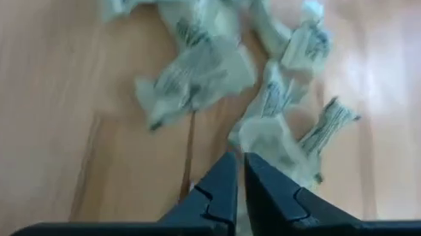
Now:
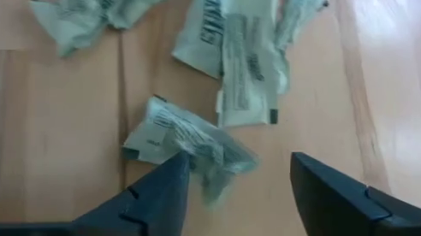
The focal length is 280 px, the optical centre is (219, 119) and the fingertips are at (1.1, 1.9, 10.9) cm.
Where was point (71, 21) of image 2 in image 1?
[165, 101]
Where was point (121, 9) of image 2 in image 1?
[203, 96]
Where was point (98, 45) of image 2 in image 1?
[176, 121]
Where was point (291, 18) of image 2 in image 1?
[331, 125]
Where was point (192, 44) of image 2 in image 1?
[246, 132]
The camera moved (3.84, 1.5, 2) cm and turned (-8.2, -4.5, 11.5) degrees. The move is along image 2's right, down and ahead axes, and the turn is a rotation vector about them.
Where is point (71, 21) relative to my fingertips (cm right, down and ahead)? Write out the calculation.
Same point in image 1: (165, 101)
Lens distortion: small
Without the rotation = (165, 101) rotated by (8.2, 4.5, -11.5) degrees = (180, 70)
Shift in x = 180 − 71 = 109 px
Pixels from centre = 180 − 219 = -39 px
Depth = (focal length × move right − pixels from centre × move ahead) ÷ shift = (280 × 3.84 − (-39) × 2) ÷ 109 = (1075.2 − (-78)) ÷ 109 = 1153.2 ÷ 109 = 10.6 cm
Right of the camera = (x − centre x) × depth ÷ focal length = (71 − 219) × 10.6 ÷ 280 = -5.6 cm
Down from the camera = (y − centre y) × depth ÷ focal length = (21 − 119) × 10.6 ÷ 280 = -3.7 cm
Offset = (right, down, depth) − fingertips = (-5.6, -3.7, 10.6) − (1.1, 1.9, 10.9) = (-6.7, -5.6, -0.3) cm
Between the fingers? no
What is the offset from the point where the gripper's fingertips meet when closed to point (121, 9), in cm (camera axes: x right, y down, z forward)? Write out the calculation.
Same point in image 1: (203, 96)
Lens distortion: small
Without the rotation = (203, 96) rotated by (8.2, 4.5, -11.5) degrees = (216, 57)
Shift in x = 216 − 121 = 95 px
Pixels from centre = 216 − 219 = -3 px
Depth = (focal length × move right − pixels from centre × move ahead) ÷ shift = (280 × 3.84 − (-3) × 2) ÷ 95 = (1075.2 − (-6)) ÷ 95 = 1081.2 ÷ 95 = 11.4 cm
Right of the camera = (x − centre x) × depth ÷ focal length = (121 − 219) × 11.4 ÷ 280 = -4.0 cm
Down from the camera = (y − centre y) × depth ÷ focal length = (9 − 119) × 11.4 ÷ 280 = -4.5 cm
Offset = (right, down, depth) − fingertips = (-4.0, -4.5, 11.4) − (1.1, 1.9, 10.9) = (-5.1, -6.4, 0.5) cm
Between the fingers? no
